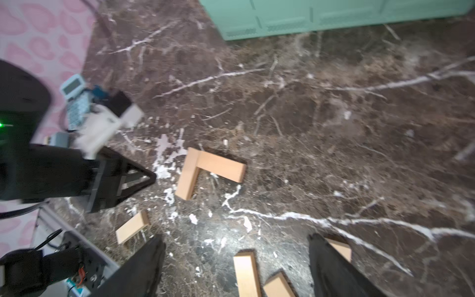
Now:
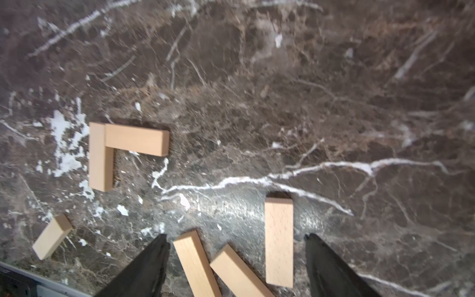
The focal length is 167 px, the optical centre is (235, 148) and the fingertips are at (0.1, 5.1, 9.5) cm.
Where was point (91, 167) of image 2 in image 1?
[181, 179]
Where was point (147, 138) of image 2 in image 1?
[229, 167]
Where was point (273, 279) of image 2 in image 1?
out of view
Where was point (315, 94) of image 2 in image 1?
[377, 159]
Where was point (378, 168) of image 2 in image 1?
[440, 235]
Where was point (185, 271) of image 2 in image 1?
[239, 288]
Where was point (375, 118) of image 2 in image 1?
[435, 189]
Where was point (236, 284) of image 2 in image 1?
out of view
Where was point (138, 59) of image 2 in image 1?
[233, 110]
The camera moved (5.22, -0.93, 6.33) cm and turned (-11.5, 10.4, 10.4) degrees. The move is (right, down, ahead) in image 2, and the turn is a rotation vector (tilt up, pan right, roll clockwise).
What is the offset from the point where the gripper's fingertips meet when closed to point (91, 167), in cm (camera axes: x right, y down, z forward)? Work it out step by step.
In image 1: (181, 179)
Lens distortion: small
Without the rotation = (181, 179) rotated by (11.5, -10.4, -10.4) degrees = (151, 159)
Shift in x = 151 - 91 = 60 px
Pixels from centre = 151 - 235 = -84 px
Depth = (focal length * move right - pixels from centre * move ahead) / shift = (167 * 5.22 - (-84) * 6.33) / 60 = (871.74 - (-531.72)) / 60 = 1403.46 / 60 = 23.4 cm
Right of the camera ≈ -20.4 cm
Down from the camera ≈ 2.4 cm
From the fingertips = (right, down, depth) - fingertips = (-20.4, 2.4, 23.4) - (0.1, 5.1, 9.5) = (-20.5, -2.7, 13.9) cm
If I closed now, would that point be between the fingertips? no
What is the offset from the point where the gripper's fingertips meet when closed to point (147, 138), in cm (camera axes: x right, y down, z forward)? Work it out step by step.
In image 1: (229, 167)
Lens distortion: small
Without the rotation = (229, 167) rotated by (11.5, -10.4, -10.4) degrees = (199, 137)
Shift in x = 199 - 147 = 52 px
Pixels from centre = 199 - 235 = -36 px
Depth = (focal length * move right - pixels from centre * move ahead) / shift = (167 * 5.22 - (-36) * 6.33) / 52 = (871.74 - (-227.88)) / 52 = 1099.62 / 52 = 21.1 cm
Right of the camera = (x - centre x) * depth / focal length = (147 - 235) * 21.1 / 167 = -11.1 cm
Down from the camera = (y - centre y) * depth / focal length = (138 - 148) * 21.1 / 167 = -1.3 cm
From the fingertips = (right, down, depth) - fingertips = (-11.1, -1.3, 21.1) - (0.1, 5.1, 9.5) = (-11.2, -6.4, 11.6) cm
If I closed now, would that point be between the fingertips? no
